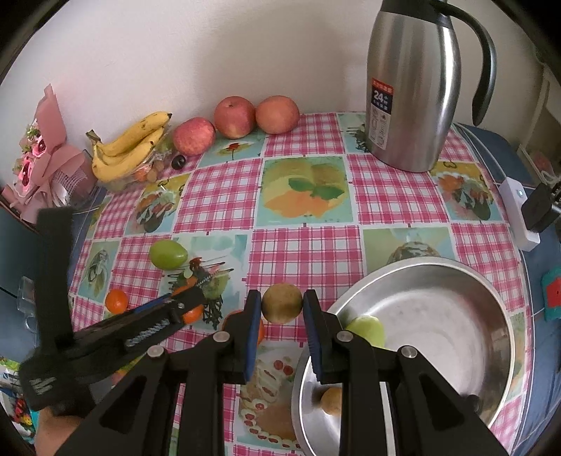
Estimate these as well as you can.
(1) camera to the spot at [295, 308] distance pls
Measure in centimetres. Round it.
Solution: 12
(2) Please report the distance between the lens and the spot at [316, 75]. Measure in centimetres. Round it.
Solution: 29
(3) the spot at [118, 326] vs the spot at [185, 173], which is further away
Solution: spot at [185, 173]
